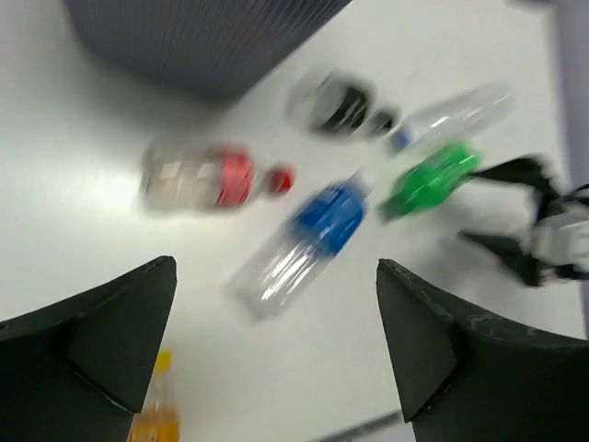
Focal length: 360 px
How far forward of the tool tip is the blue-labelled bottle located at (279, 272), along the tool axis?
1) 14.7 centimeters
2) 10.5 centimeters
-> 1
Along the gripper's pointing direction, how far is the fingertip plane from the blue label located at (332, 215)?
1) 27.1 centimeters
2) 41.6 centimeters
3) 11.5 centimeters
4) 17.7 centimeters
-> 4
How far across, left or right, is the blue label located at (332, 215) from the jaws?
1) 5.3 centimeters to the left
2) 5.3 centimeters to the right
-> 2
